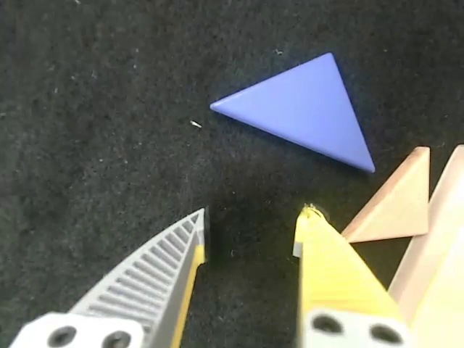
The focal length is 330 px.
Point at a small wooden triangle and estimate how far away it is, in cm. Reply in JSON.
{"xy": [395, 206], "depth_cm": 12.7}
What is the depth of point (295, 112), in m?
0.12
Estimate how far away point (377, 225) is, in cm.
12.7
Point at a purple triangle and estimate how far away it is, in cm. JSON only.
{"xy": [304, 112], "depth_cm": 11.7}
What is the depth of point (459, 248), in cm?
13.4
